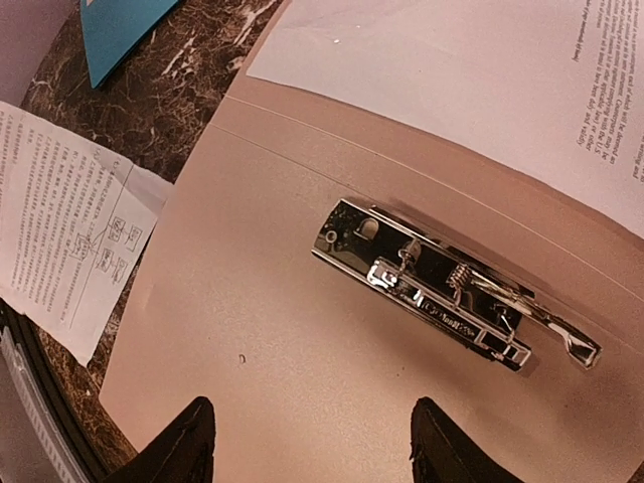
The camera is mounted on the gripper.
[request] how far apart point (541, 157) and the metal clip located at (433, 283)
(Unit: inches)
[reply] About 3.0 inches
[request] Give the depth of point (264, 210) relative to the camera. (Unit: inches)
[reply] About 7.0 inches
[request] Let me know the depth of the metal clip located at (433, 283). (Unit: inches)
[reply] About 5.3 inches
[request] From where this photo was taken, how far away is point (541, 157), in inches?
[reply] About 5.0 inches
